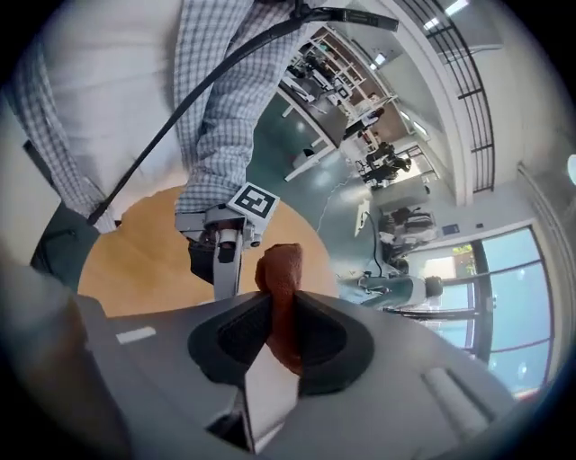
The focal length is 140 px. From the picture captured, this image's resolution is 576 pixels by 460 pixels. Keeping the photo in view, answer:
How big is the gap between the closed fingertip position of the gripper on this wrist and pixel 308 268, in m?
0.466

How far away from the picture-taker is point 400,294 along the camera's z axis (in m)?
1.396

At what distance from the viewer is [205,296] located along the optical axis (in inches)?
11.94

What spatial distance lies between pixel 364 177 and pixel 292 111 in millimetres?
2835

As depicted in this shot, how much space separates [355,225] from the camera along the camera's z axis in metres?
2.424

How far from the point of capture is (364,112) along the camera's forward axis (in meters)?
2.067

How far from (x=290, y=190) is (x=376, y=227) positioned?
109.34 inches

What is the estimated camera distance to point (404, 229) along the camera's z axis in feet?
9.017

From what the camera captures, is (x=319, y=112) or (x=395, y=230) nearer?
(x=319, y=112)

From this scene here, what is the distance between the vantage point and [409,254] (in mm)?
2657

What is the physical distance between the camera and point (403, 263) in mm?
2690

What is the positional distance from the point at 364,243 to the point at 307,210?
1670 millimetres

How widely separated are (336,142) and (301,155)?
615 millimetres

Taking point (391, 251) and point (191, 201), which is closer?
point (191, 201)

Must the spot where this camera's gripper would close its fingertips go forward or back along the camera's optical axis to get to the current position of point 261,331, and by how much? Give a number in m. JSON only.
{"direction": "back", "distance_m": 0.026}

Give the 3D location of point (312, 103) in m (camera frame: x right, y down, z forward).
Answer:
(0.236, -1.092, 0.953)

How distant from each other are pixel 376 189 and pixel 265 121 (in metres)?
3.970

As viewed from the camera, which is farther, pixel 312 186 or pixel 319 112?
pixel 312 186

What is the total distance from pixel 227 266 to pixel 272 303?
0.086 meters

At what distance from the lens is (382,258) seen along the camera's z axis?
9.653 feet

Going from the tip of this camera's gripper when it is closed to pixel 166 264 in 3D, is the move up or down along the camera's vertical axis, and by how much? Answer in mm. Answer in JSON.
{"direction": "down", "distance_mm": 43}

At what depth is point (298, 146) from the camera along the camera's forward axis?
1822 millimetres

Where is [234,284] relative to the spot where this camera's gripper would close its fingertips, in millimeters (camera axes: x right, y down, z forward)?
(-57, 19, 46)

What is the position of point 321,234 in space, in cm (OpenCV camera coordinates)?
(47.2, 10.7, 176.5)

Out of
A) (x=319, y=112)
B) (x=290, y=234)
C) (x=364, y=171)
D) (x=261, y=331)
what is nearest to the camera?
(x=261, y=331)

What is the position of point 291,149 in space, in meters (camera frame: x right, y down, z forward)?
(0.067, -1.054, 1.720)

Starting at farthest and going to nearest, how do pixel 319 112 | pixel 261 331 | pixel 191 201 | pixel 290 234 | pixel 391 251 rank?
pixel 391 251 → pixel 319 112 → pixel 290 234 → pixel 191 201 → pixel 261 331
